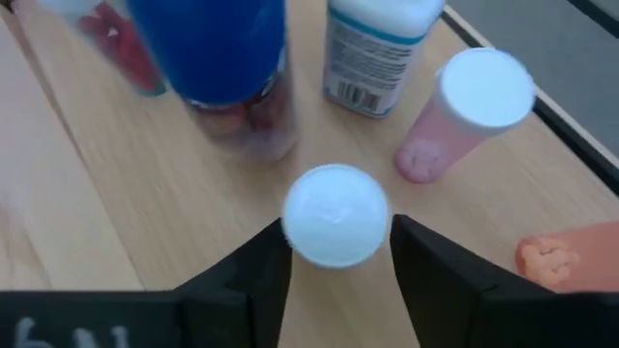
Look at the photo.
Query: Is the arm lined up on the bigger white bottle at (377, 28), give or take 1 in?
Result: no
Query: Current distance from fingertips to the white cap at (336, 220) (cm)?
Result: 4 cm in a straight line.
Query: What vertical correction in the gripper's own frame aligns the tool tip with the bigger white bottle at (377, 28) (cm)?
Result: Move the gripper 6 cm up.
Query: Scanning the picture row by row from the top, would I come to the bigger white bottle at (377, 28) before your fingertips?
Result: Yes.
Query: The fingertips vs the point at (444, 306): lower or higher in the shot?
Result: The fingertips are higher in the shot.
